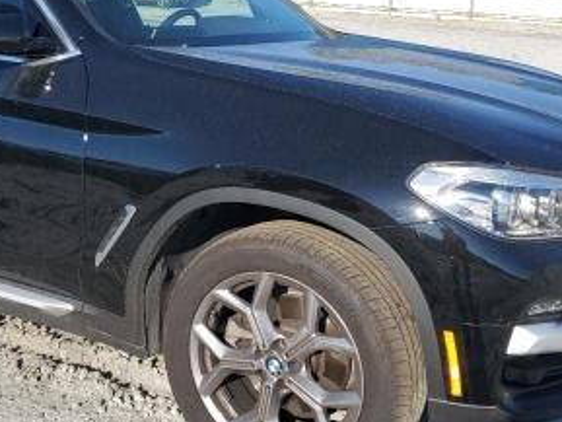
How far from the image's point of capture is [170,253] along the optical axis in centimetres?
321

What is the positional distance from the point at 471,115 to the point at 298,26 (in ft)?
4.77

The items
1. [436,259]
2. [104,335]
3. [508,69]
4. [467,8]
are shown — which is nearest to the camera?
[436,259]

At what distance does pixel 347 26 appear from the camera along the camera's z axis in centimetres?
2544

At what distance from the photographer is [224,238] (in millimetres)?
3084

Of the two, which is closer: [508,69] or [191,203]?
[191,203]

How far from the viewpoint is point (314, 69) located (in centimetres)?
328

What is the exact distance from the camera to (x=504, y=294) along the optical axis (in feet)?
8.97

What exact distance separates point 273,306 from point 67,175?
0.80m

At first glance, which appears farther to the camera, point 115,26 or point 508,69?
point 508,69

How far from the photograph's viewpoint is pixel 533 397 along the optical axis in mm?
2882

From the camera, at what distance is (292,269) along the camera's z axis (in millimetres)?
2921

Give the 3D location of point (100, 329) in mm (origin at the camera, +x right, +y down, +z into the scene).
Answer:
(-609, 400, 3308)

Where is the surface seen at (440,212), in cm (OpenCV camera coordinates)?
(43, 0, 276)

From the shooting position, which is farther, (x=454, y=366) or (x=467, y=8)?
(x=467, y=8)

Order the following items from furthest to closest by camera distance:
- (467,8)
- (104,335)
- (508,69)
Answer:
(467,8)
(508,69)
(104,335)

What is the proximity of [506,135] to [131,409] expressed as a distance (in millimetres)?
1649

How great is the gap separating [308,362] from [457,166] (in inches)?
29.3

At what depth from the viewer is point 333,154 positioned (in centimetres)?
286

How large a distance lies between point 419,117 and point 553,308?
64 cm

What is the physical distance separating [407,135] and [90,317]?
1.24m

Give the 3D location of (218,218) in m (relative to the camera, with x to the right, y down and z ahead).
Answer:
(-0.20, 0.02, 3.15)

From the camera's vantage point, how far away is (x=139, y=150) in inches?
122
